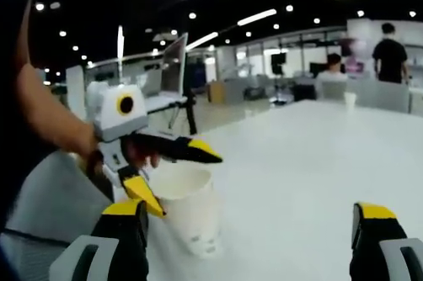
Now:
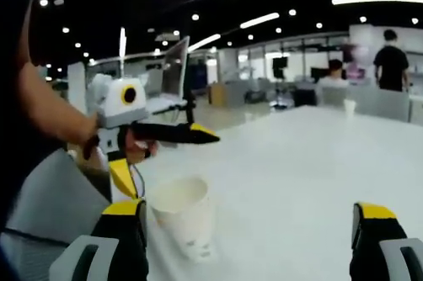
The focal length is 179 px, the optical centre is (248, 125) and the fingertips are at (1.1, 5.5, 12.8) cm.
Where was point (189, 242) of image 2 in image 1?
[193, 237]
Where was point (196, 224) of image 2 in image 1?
[200, 218]
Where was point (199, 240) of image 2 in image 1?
[204, 235]
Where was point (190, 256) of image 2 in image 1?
[195, 252]
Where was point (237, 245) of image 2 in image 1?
[241, 240]
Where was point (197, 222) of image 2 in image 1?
[201, 216]
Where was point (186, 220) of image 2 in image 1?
[190, 214]
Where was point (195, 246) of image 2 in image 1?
[200, 241]
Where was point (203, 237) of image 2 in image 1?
[208, 233]
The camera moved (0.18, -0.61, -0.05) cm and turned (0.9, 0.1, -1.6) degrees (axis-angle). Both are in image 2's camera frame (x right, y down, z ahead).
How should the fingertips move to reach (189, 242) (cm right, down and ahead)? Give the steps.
Match in image 1: (193, 237)
Lens distortion: too large to triangulate
Estimated depth ≈ 17.0 cm
Right of the camera ≈ -7.0 cm
Down from the camera ≈ 13.9 cm
Offset = (right, down, depth) - fingertips = (-7.0, 13.9, 17.0) - (1.1, 5.5, 12.8) = (-8.1, 8.4, 4.2) cm
Would closing now pinch that exact spot? no
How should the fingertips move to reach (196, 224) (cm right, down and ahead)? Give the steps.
Match in image 1: (200, 218)
Lens distortion: too large to triangulate
Estimated depth ≈ 16.1 cm
Right of the camera ≈ -5.4 cm
Down from the camera ≈ 10.3 cm
Offset = (right, down, depth) - fingertips = (-5.4, 10.3, 16.1) - (1.1, 5.5, 12.8) = (-6.5, 4.8, 3.3) cm
Would closing now pinch that exact spot? no
